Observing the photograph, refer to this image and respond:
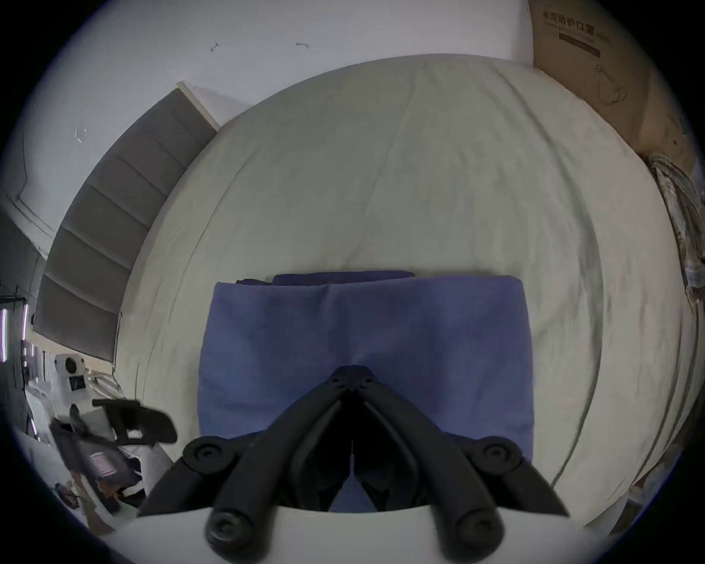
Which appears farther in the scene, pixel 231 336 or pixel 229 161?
pixel 229 161

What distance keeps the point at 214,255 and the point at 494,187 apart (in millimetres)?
324

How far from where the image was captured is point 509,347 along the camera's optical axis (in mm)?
99

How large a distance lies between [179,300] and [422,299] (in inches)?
12.29

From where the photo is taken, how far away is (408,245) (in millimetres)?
154

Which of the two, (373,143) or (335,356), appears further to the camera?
(373,143)

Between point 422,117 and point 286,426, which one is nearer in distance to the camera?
point 286,426

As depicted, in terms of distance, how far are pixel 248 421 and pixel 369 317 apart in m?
0.120

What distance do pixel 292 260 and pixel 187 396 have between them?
205 millimetres

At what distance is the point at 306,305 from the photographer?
141 mm

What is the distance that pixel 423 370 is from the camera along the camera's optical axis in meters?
0.109

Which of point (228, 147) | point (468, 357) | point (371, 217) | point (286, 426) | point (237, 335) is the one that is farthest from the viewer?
point (228, 147)

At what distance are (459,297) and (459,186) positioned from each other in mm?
110

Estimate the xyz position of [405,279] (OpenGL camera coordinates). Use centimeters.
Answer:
(3.4, 0.2, -13.2)

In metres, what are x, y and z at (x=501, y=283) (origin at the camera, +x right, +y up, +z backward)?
(0.097, -0.001, -0.113)

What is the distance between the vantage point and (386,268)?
0.152 metres

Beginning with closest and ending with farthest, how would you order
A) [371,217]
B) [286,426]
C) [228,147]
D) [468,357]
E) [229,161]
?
[286,426] → [468,357] → [371,217] → [229,161] → [228,147]

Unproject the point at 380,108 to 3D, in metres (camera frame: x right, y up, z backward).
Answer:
(0.046, 0.279, -0.257)

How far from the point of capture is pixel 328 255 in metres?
0.173

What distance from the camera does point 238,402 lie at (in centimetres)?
12.7

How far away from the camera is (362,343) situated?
12.4cm

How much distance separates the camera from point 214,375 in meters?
0.139

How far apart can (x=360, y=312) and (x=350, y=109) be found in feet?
1.182
